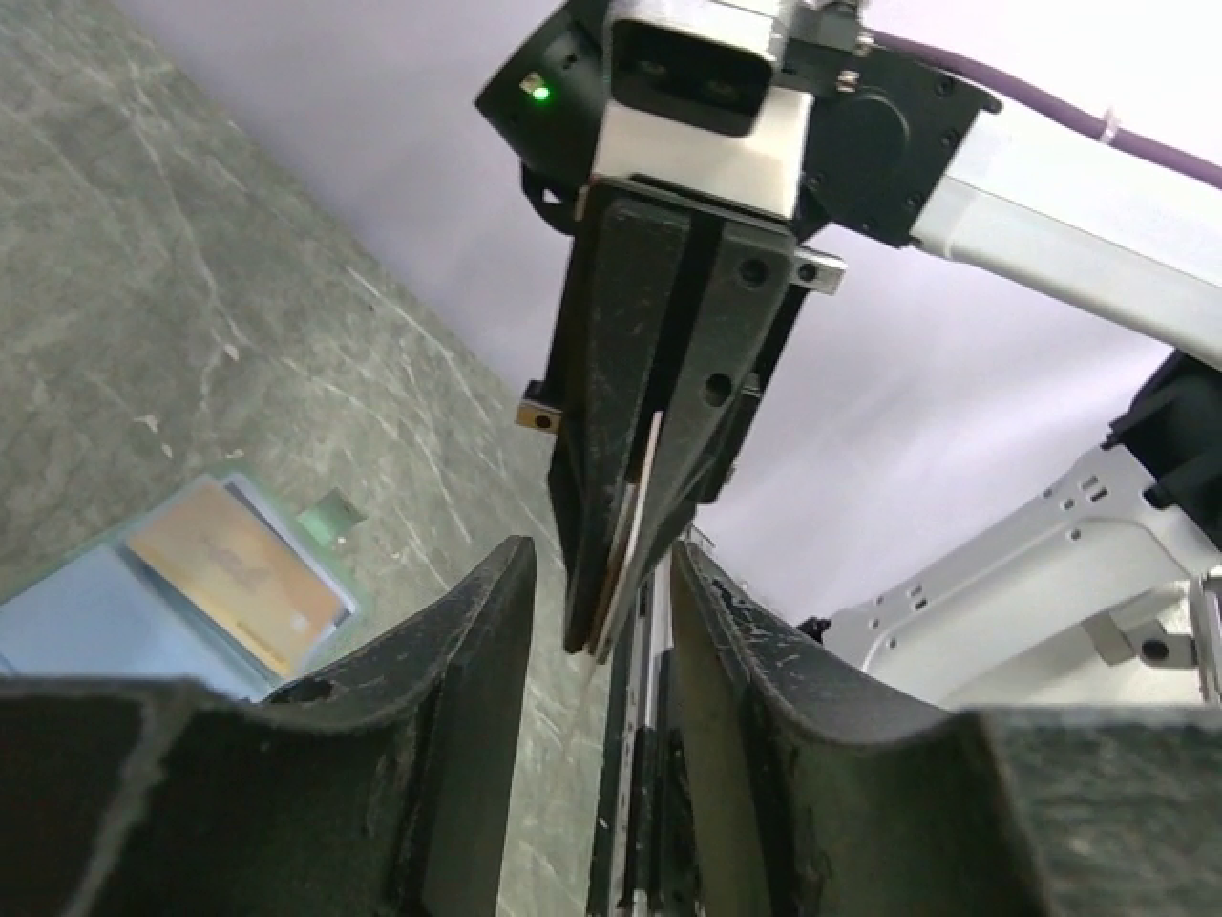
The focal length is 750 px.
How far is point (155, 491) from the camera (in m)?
0.332
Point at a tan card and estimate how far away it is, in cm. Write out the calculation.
Position in the image: (210, 545)
Opposite edges: (168, 511), (317, 639)
Size in the image = √((317 − 168)² + (639 − 511)²) = 196 px
True size ≈ 8.6 cm
Depth = focal length × true size ÷ size in the image = 750 × 8.6 ÷ 196 = 32.9 cm
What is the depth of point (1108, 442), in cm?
37.7
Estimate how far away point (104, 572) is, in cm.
28.9
